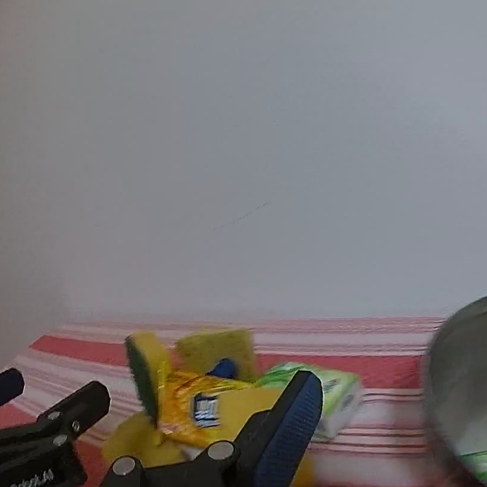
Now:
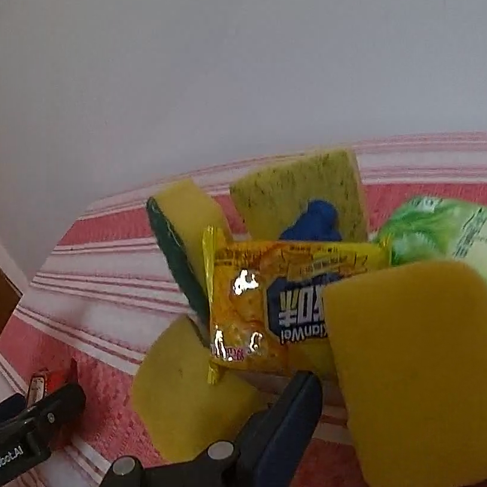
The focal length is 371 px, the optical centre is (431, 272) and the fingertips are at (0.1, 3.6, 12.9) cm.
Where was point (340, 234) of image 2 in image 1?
[239, 378]
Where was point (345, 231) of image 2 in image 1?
[242, 377]
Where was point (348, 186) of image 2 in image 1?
[245, 352]
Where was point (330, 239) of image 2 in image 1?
[232, 379]
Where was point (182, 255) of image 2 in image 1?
[146, 373]
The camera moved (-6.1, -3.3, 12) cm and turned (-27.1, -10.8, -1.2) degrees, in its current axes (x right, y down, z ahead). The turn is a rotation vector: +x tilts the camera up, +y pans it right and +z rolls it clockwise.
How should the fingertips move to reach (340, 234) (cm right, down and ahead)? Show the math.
Same point in image 1: (239, 378)
Lens distortion: too large to triangulate
Depth ≈ 18.2 cm
Right of the camera = (x - centre x) * depth / focal length = (340 - 431) * 18.2 / 371 = -4.5 cm
Down from the camera = (y - centre y) * depth / focal length = (234 - 272) * 18.2 / 371 = -1.9 cm
From the fingertips = (right, down, depth) - fingertips = (-4.5, -1.9, 18.2) - (0.1, 3.6, 12.9) = (-4.6, -5.5, 5.3) cm
Between the fingers? no
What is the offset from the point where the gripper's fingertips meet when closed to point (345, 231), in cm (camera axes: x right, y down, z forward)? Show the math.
Same point in image 1: (242, 377)
Lens distortion: too large to triangulate
Depth ≈ 19.2 cm
Right of the camera ≈ -4.6 cm
Down from the camera ≈ -2.2 cm
From the fingertips = (right, down, depth) - fingertips = (-4.6, -2.2, 19.2) - (0.1, 3.6, 12.9) = (-4.7, -5.8, 6.3) cm
Between the fingers? no
